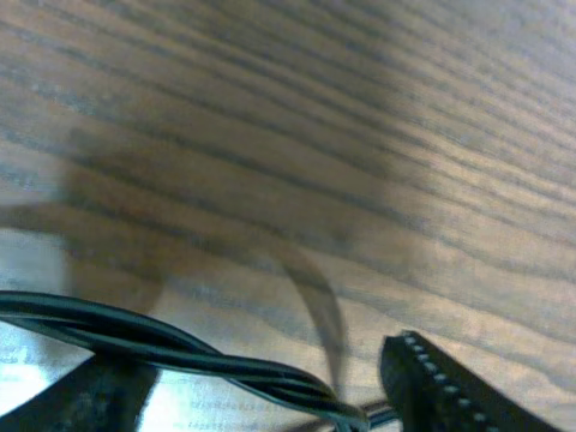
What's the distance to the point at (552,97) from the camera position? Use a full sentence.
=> The distance between the lens and the point at (552,97) is 0.155 meters.
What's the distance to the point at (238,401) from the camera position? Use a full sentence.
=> The distance between the lens and the point at (238,401) is 0.121 meters.
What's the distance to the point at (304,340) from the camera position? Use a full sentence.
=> The distance between the lens and the point at (304,340) is 0.127 meters.
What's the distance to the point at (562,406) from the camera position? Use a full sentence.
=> The distance between the lens and the point at (562,406) is 0.180 meters.
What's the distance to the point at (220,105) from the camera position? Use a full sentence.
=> The distance between the lens and the point at (220,105) is 0.109 meters.
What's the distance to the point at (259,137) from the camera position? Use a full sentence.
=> The distance between the lens and the point at (259,137) is 0.114 meters.
